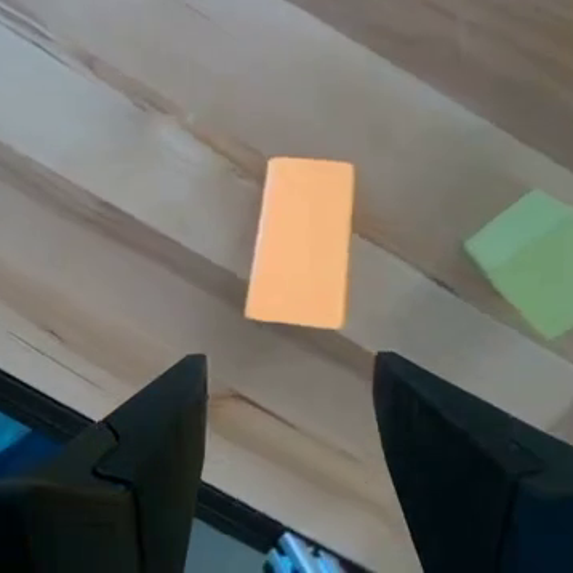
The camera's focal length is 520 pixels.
Q: If this photo were flipped left-to-right, would the green cube at (549, 260) appear to the right or left of the orange bar?
A: Left
Q: Would it be a mistake to describe the orange bar as being to the left of the green cube at (549, 260) in this photo?
A: No
